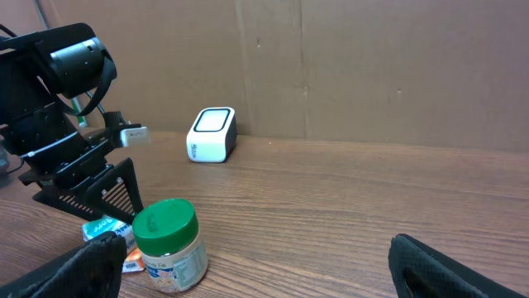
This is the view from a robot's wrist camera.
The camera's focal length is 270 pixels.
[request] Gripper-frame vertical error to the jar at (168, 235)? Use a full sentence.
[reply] For the arm to point straight at the jar at (168, 235), its up/down shift in the gripper frame is 0.11 m down.
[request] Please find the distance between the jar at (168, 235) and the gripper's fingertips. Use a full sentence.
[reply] The Euclidean distance from the gripper fingertips to the jar at (168, 235) is 0.19 m.
